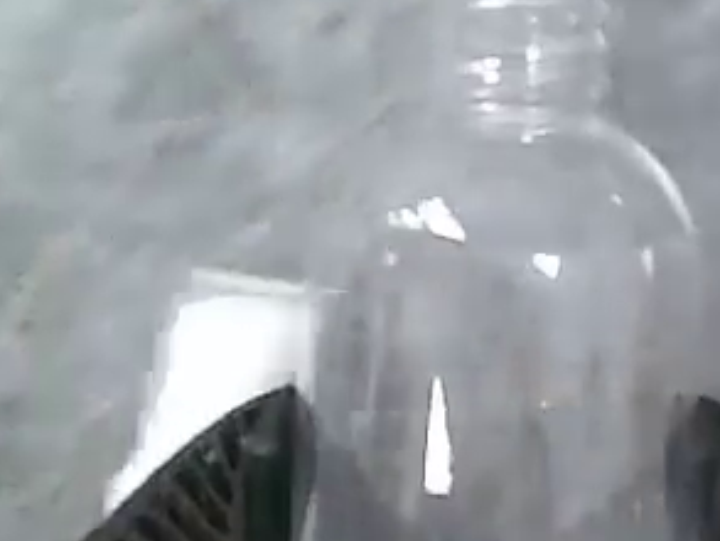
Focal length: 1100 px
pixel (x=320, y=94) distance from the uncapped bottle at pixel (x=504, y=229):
28 mm.
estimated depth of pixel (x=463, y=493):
134 mm.
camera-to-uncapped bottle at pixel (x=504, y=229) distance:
130 mm.
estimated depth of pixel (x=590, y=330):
130 mm.
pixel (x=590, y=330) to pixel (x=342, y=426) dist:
32 mm.
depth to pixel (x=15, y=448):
143 mm.
